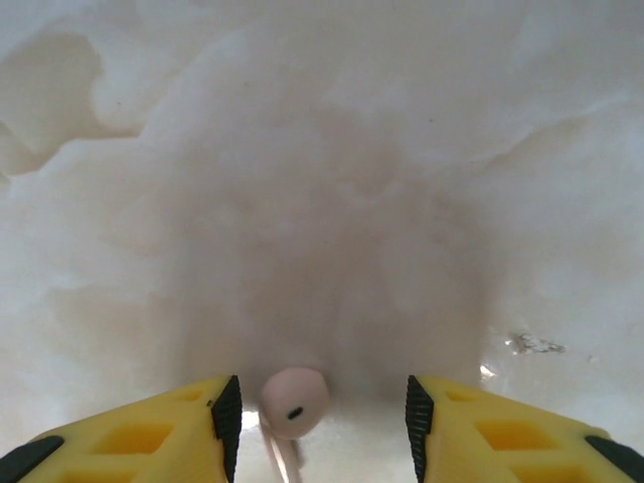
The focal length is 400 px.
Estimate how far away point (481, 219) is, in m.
0.09
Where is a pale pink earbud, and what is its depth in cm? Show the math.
Pixel: (294, 401)
Edge pixels: (259, 411), (310, 430)
Span in the image = √((310 − 259)² + (430 − 411)²) = 54 px
True span ≈ 1.3 cm
Depth = focal length × true span ÷ span in the image = 400 × 1.3 ÷ 54 = 9.6 cm
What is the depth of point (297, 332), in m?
0.10
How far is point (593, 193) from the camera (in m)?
0.09
